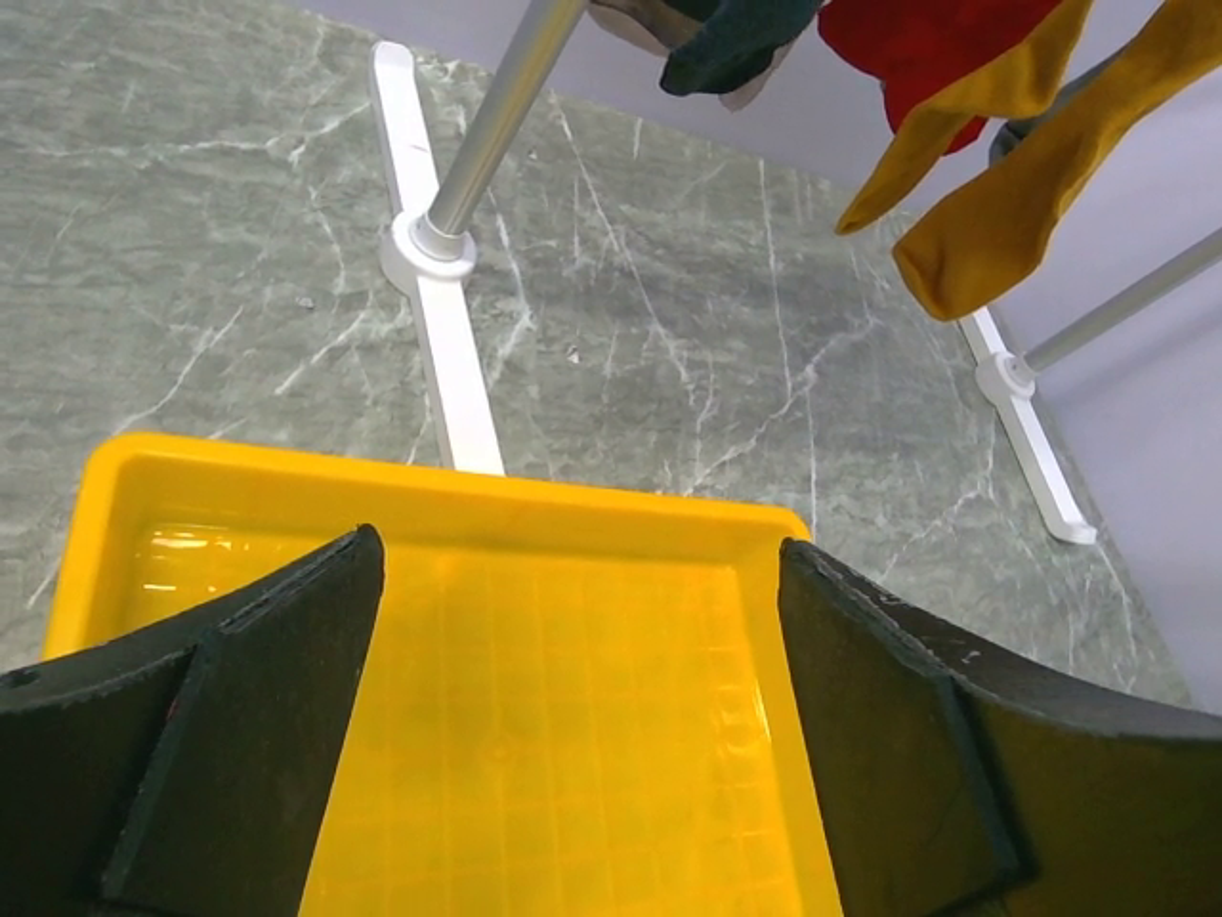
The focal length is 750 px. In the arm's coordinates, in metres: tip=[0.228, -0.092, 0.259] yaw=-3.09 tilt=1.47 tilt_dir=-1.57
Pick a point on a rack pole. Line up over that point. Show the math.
Rack pole: pixel (541, 37)
Spot straight below the gripper: (332, 763)
Offset right in the image: about -0.003 m
Offset up in the image: about 0.299 m
Image right, in the arm's axes = (cos(yaw), sin(yaw)) = (cos(-3.09), sin(-3.09)) = (-0.999, -0.052)
Image up, in the arm's axes = (-sin(yaw), cos(yaw)) = (0.052, -0.999)
Move = offset right * image right + offset up * image up = -0.003 * (-0.999, -0.052) + 0.299 * (0.052, -0.999) = (0.019, -0.299) m
New position = tip + move = (0.228, -0.092) + (0.019, -0.299) = (0.247, -0.391) m
Distance to move = sqrt(0.019^2 + (-0.299)^2) = 0.300 m
Lined up to begin with (within 0.02 m)? 0.300 >= 0.02, so no
